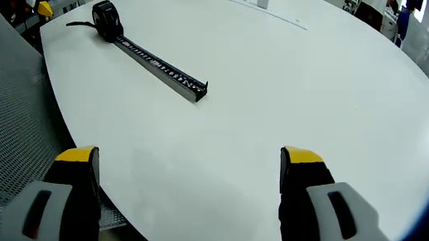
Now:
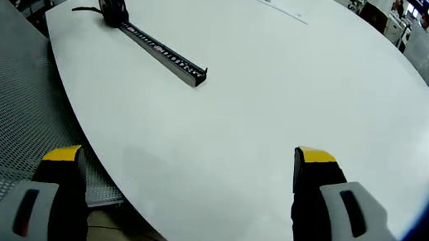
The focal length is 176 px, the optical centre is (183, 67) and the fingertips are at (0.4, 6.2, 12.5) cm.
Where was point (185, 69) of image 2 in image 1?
[185, 83]
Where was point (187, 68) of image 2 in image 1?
[186, 82]
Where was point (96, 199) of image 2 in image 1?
[102, 222]
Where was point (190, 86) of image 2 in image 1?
[190, 101]
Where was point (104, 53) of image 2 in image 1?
[99, 69]
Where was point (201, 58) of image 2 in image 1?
[199, 71]
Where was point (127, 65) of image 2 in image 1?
[123, 81]
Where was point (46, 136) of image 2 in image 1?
[41, 156]
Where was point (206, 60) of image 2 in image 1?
[205, 74]
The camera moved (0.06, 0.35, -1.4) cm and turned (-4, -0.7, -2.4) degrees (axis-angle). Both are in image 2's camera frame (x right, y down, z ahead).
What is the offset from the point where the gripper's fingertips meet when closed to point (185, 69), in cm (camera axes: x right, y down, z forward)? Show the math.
In image 1: (185, 83)
Lens distortion: small
Without the rotation = (185, 83) rotated by (4, 0.7, 2.4) degrees = (187, 71)
Parallax in x = 187 - 185 = 2 px, too small to triangulate
Depth by eye ≈ 26.8 cm
Right of the camera = (x - centre x) × depth / focal length = (185 - 183) × 26.8 / 176 = 0.3 cm
Down from the camera = (y - centre y) × depth / focal length = (69 - 67) × 26.8 / 176 = 0.3 cm
From the fingertips = (right, down, depth) - fingertips = (0.3, 0.3, 26.8) - (0.4, 6.2, 12.5) = (-0.1, -5.9, 14.3) cm
Between the fingers? no
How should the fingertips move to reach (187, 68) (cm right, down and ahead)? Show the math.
In image 1: (186, 82)
Lens distortion: small
Without the rotation = (186, 82) rotated by (4, 0.7, 2.4) degrees = (188, 70)
Parallax in y = 70 - 68 = 2 px, too small to triangulate
Depth by eye ≈ 26.9 cm
Right of the camera = (x - centre x) × depth / focal length = (187 - 183) × 26.9 / 176 = 0.6 cm
Down from the camera = (y - centre y) × depth / focal length = (68 - 67) × 26.9 / 176 = 0.2 cm
From the fingertips = (right, down, depth) - fingertips = (0.6, 0.2, 26.9) - (0.4, 6.2, 12.5) = (0.2, -6.0, 14.4) cm
Between the fingers? no
